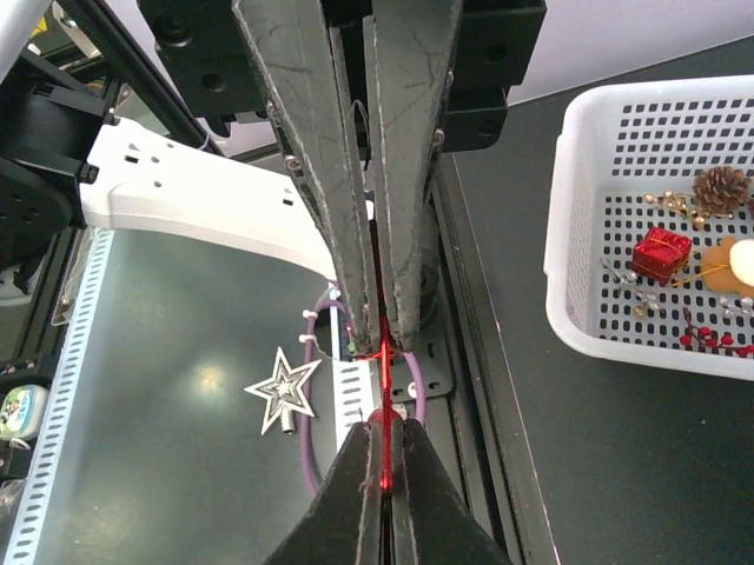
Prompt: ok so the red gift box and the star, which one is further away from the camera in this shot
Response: The star

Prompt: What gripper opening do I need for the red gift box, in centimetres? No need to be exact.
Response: Approx. 4cm

